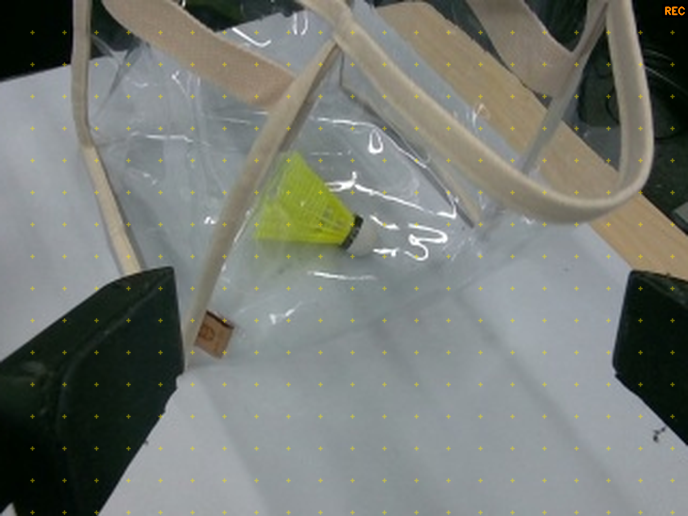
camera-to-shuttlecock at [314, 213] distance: 12.4 inches
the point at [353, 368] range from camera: 11.5 inches
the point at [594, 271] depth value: 13.6 inches
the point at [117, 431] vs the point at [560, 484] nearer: the point at [117, 431]
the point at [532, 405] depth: 11.4 inches
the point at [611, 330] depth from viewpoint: 12.7 inches
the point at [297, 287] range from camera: 12.6 inches
